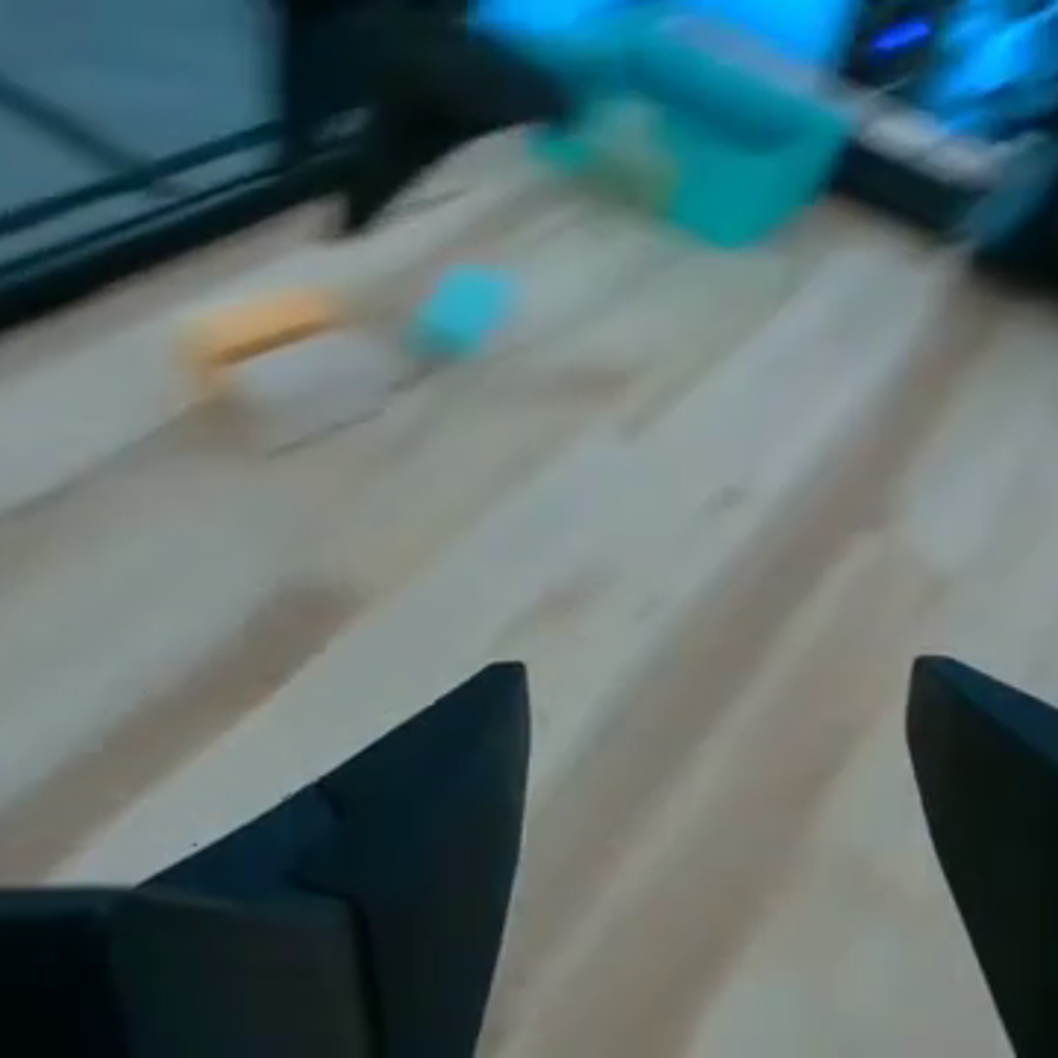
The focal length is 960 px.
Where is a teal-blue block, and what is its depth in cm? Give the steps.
Location: (465, 307)
Opposite edges: (432, 289), (493, 334)
Size in the image = √((493 - 432)² + (334 - 289)²) = 76 px
Physical size ≈ 3.9 cm
Depth = focal length × physical size / size in the image = 960 × 3.9 / 76 = 49.3 cm
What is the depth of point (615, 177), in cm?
60.2
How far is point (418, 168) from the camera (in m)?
0.355
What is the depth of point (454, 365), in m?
0.463
